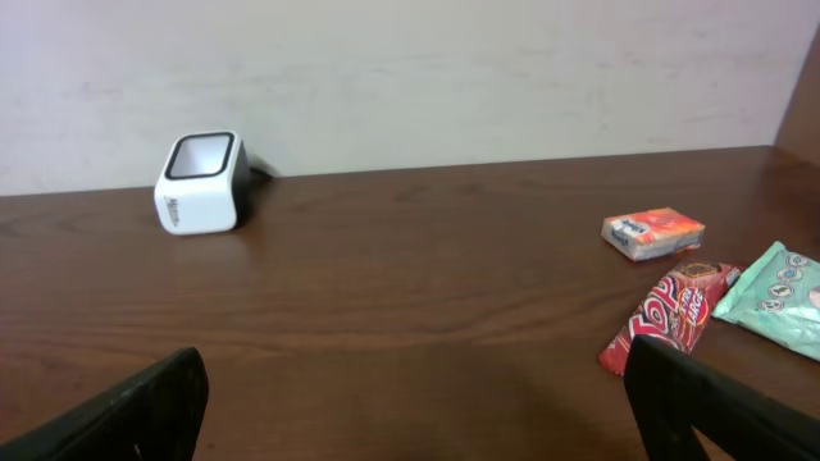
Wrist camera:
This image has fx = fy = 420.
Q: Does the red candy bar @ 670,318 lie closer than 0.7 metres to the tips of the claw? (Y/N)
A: Y
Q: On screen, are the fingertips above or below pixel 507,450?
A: above
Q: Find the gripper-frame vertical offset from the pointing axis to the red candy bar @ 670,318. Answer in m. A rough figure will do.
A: down: 0.12 metres
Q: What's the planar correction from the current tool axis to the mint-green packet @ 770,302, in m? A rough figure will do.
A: right: 0.27 metres, down: 0.10 metres
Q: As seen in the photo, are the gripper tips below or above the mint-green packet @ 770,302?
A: below
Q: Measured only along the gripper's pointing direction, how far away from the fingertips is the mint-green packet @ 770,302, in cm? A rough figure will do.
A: 18 centimetres
